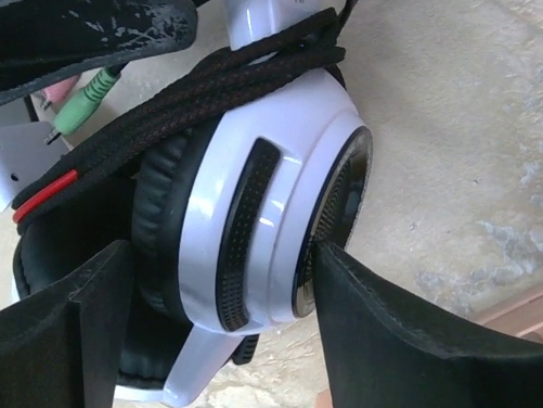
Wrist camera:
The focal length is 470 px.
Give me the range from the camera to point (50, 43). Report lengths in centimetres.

Roughly 10.4 cm.

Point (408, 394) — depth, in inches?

Its depth is about 2.8 in.

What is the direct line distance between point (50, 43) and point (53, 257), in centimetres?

Around 8.0 cm, point to point.

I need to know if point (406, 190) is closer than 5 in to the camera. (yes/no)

no

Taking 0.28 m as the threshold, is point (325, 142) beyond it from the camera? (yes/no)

no

